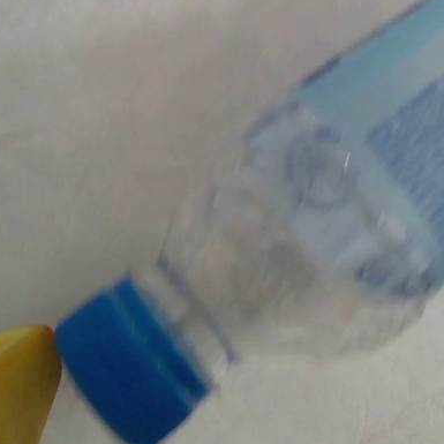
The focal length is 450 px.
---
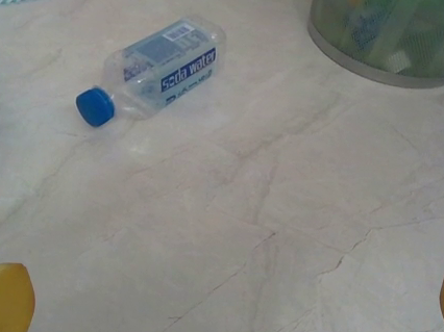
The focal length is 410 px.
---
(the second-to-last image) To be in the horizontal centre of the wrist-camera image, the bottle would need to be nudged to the left.
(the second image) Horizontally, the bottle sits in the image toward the left.
